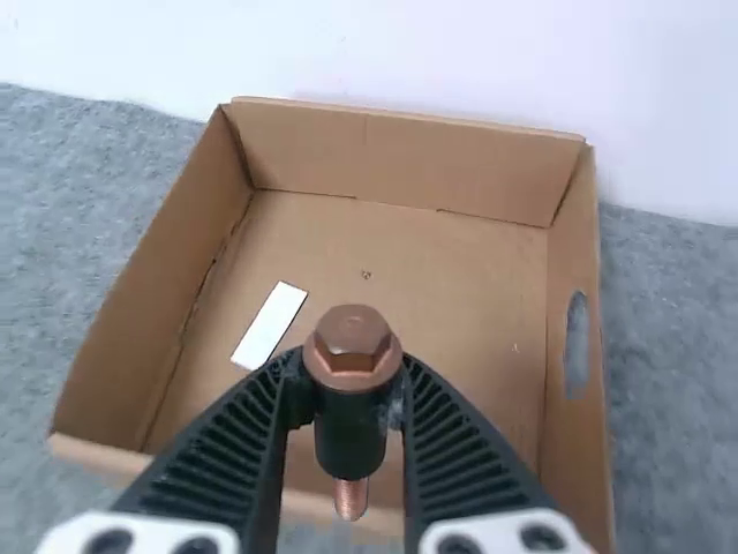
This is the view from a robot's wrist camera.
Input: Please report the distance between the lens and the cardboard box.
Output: 30.3 centimeters
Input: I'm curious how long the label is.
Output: 5.3 centimeters
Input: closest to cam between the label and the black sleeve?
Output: the black sleeve
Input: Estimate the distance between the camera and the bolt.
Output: 11.3 centimeters
